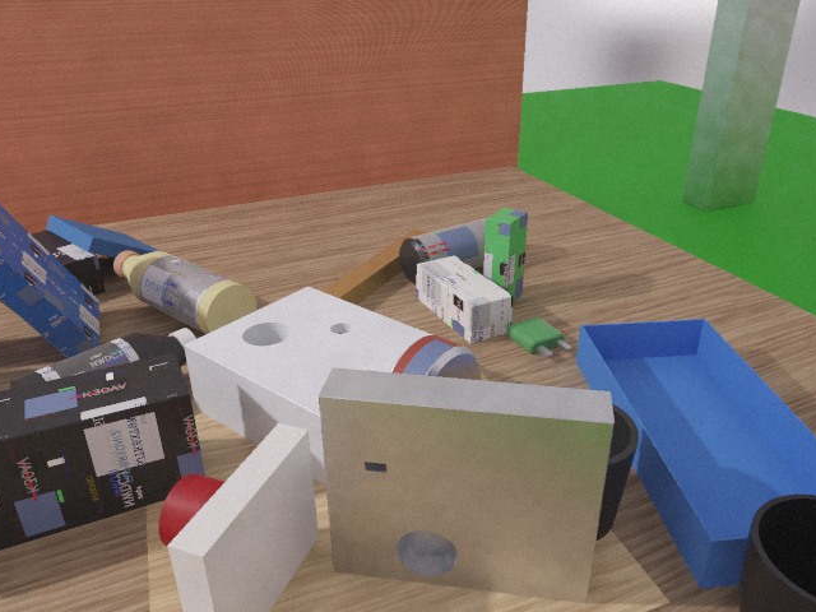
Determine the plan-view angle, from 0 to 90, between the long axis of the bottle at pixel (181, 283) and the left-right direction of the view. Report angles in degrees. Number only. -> 40
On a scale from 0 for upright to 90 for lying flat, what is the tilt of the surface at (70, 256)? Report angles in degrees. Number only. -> 88
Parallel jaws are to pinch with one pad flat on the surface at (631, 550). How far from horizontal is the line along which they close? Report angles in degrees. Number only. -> 88
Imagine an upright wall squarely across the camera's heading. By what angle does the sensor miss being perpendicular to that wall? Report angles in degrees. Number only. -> 62
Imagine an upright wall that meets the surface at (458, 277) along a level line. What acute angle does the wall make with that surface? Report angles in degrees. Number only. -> 90
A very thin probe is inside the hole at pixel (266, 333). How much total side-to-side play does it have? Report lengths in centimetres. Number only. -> 4
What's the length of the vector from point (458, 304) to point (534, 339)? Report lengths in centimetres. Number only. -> 8
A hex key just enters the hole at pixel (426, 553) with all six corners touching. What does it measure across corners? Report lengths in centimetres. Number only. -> 4
